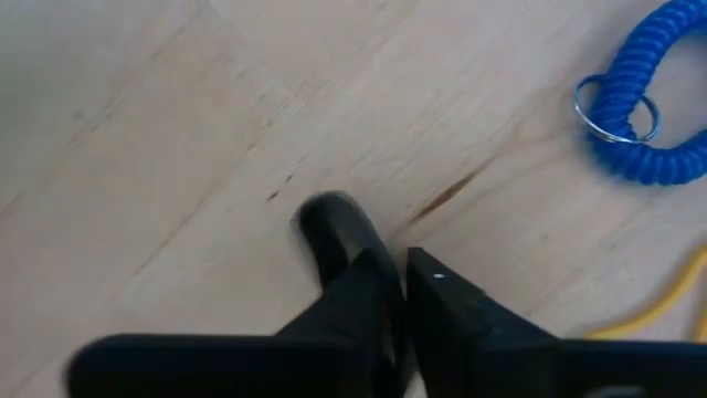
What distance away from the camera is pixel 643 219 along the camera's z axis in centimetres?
9.5

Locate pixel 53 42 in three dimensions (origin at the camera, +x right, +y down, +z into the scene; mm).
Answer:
(-94, -50, 110)

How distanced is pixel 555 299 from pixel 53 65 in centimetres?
16.5

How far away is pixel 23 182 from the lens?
0.11 m

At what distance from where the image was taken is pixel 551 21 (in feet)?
0.32

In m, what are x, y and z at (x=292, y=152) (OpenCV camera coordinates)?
(-0.019, -0.015, 0.104)

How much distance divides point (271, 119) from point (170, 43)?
0.04 metres

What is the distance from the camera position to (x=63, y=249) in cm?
11.1

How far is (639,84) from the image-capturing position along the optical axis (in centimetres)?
9.0

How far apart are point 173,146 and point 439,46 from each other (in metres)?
0.08

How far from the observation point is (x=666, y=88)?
0.09 metres

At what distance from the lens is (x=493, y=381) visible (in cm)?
5.1

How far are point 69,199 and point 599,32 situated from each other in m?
0.16

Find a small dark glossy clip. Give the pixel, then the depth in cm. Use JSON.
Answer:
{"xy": [329, 224], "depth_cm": 10.0}

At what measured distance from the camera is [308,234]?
0.335ft

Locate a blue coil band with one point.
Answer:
(652, 111)
